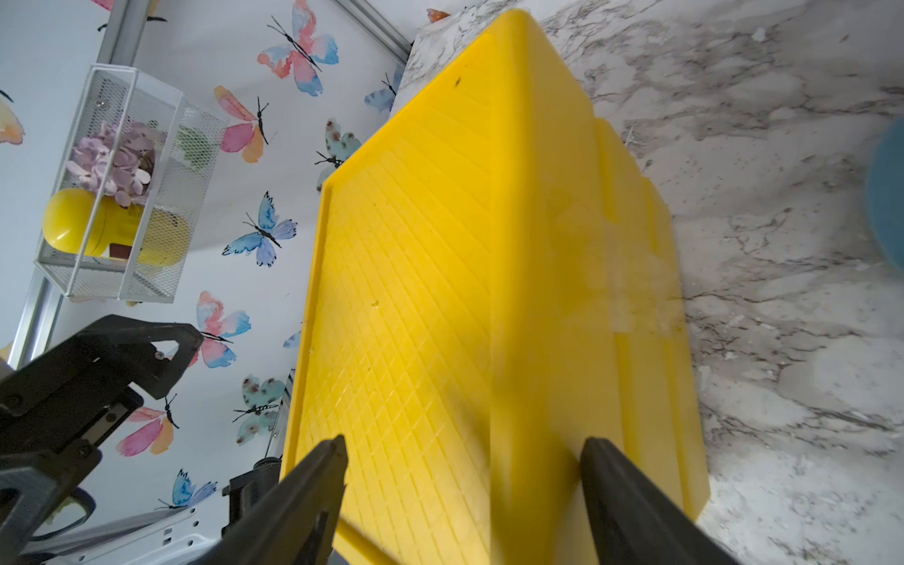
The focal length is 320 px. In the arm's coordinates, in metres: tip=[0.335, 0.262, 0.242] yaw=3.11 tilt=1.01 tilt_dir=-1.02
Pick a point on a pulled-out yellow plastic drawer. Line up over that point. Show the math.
Pulled-out yellow plastic drawer: at (494, 336)
Going straight down, the gripper lands at: (482, 455)
Offset right in the image ≈ 0.019 m
Offset up in the image ≈ 0.033 m
Image right, in the arm's axes = (cos(yaw), sin(yaw)) = (cos(3.11), sin(3.11)) = (-1.000, 0.032)
Image up, in the arm's axes = (-sin(yaw), cos(yaw)) = (-0.032, -1.000)
Move = offset right × image right + offset up × image up = 0.019 × (-1.000, 0.032) + 0.033 × (-0.032, -1.000) = (-0.020, -0.032) m
Goal = tip + move = (0.335, 0.262) + (-0.020, -0.032) = (0.315, 0.230) m
Length of the move = √((-0.020)² + (-0.032)²) = 0.038 m
Already lined up (within 0.02 m)? 0.038 ≥ 0.02, so no
